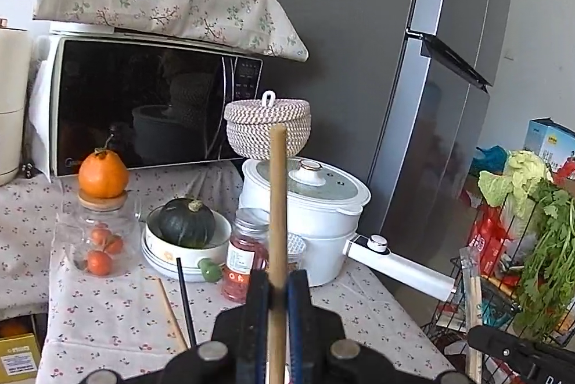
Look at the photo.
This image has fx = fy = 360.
Using only one horizontal arrow key, which one, right or left, walks a crosshair from the long handle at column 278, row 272 onto the squash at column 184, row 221? Answer: Left.
In a copy of this image mirrored top-to-bottom, is the long handle to the right or left of the squash? Answer: Right.
Would a student be correct in claiming the camera is closer to the long handle than to the squash? Answer: Yes.
To stretch a string straight from the camera to one object, which needs the shorter string, the squash or the long handle? Answer: The long handle.
